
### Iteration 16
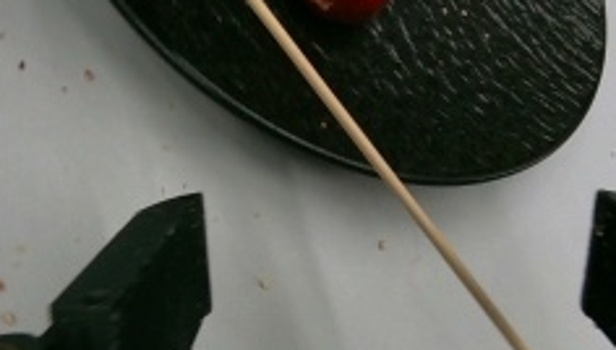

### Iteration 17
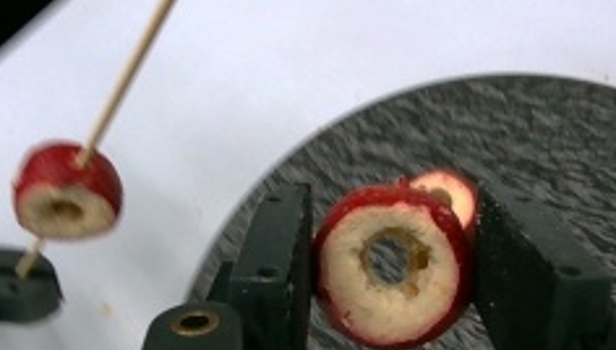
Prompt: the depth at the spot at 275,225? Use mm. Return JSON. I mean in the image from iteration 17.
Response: {"result_mm": 89}

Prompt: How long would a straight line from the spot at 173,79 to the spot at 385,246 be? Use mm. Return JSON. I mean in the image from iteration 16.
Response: {"result_mm": 77}

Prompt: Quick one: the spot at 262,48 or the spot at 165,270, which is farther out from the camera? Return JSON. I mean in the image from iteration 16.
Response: {"result": "spot at 262,48"}

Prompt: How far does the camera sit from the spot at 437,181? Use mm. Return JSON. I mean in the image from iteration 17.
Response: {"result_mm": 190}

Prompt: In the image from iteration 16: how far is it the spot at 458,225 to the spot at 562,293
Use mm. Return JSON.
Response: {"result_mm": 48}

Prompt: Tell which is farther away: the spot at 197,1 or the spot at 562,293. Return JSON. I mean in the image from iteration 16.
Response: {"result": "spot at 562,293"}

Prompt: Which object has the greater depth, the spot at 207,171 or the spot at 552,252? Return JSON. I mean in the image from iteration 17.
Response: {"result": "spot at 207,171"}

